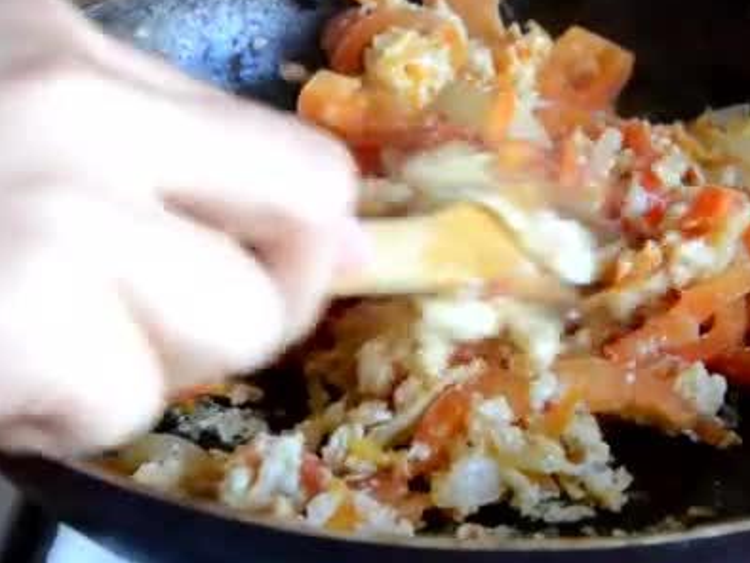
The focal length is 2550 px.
From the wooden spatula seen at (450, 257), how far is the tomato slice seen at (705, 307)?
a) 4.0 centimeters
b) 7.6 centimeters
b
